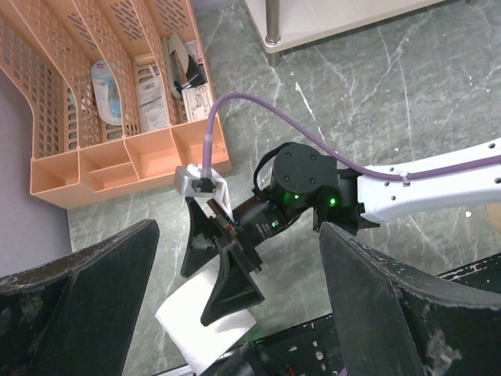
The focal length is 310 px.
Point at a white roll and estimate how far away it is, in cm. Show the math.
Pixel: (192, 334)
Edge pixels: (178, 287), (227, 350)
Size in the image = √((227 - 178)² + (350 - 287)²) = 80 px
True size ≈ 10.1 cm
Distance from the camera = focal length × true size / size in the image = 310 × 10.1 / 80 = 39.1 cm
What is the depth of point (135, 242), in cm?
12.2
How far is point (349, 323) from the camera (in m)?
0.105
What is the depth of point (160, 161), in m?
0.568
